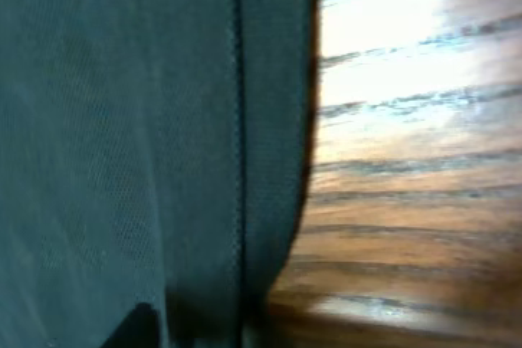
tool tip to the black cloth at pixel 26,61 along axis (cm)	4
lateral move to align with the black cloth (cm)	4 left
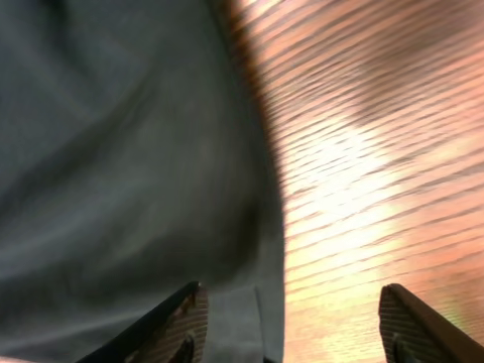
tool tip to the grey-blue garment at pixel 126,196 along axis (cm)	6
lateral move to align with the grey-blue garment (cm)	8 left
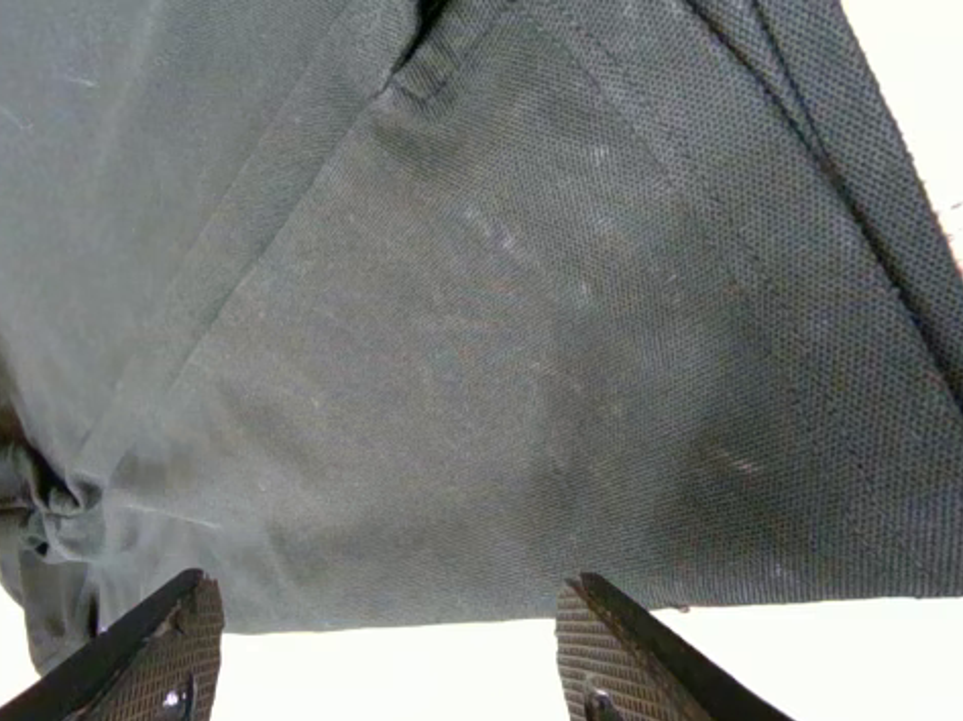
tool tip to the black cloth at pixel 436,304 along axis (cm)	8
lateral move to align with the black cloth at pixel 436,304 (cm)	1 right
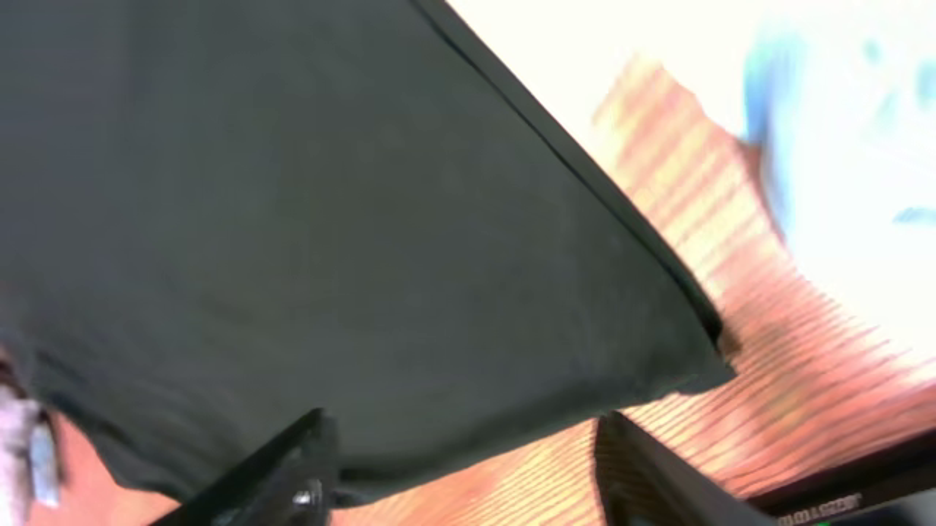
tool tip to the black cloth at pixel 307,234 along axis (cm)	18
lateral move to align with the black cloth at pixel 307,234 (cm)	9 left
